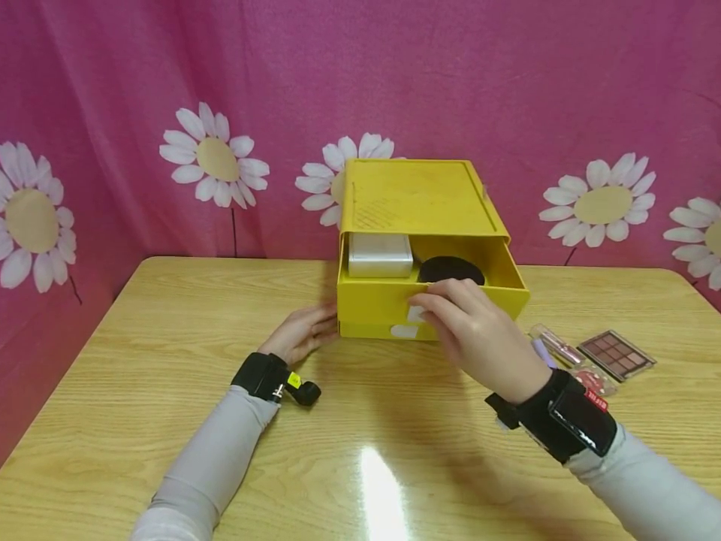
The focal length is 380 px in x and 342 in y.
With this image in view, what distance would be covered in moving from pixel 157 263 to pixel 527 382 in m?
0.644

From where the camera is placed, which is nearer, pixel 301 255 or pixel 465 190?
pixel 465 190

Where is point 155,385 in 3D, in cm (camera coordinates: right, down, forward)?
(-28.1, 17.5, 49.2)

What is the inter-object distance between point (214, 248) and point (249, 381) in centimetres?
36.4

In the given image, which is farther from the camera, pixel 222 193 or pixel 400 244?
pixel 222 193

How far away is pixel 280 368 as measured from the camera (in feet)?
1.546

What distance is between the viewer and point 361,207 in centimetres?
46.8

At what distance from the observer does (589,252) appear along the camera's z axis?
715 mm

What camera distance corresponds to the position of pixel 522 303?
0.375m

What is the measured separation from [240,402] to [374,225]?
270mm

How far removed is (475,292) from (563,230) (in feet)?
1.445

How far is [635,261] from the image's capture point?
725 mm

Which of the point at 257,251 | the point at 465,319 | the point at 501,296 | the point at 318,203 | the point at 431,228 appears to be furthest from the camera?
the point at 257,251

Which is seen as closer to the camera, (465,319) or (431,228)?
(465,319)

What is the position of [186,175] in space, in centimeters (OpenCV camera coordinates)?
(-28.3, -17.1, 59.0)

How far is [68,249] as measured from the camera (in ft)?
1.522

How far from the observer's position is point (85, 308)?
1.684 feet

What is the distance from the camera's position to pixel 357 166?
550 mm

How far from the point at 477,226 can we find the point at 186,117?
0.445 meters

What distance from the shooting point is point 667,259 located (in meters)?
0.726

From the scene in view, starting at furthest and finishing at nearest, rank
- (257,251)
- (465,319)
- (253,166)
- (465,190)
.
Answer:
(257,251)
(253,166)
(465,190)
(465,319)

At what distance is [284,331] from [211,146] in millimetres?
348

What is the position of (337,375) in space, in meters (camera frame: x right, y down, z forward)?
(-0.032, 0.162, 0.523)
